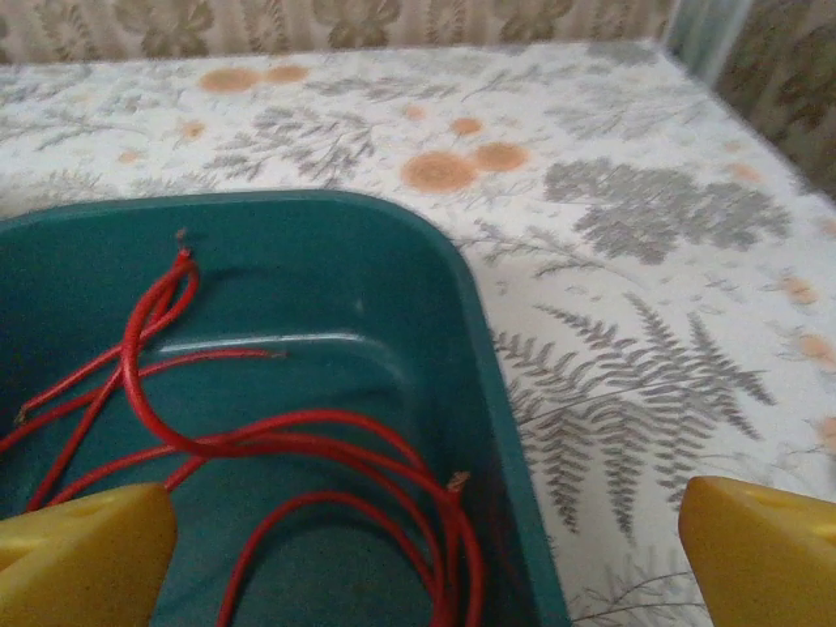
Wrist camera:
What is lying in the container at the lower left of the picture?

It looks like several lengths of red cable or cord.

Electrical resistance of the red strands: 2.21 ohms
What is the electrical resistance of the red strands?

The red strands have an electrical resistance of 2.21 ohms.

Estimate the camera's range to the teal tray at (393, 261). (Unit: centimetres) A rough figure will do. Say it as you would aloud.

Seventeen centimetres

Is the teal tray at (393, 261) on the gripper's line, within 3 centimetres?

Yes

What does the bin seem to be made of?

Smooth, hard plastic

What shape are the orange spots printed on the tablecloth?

Roughly round or oval

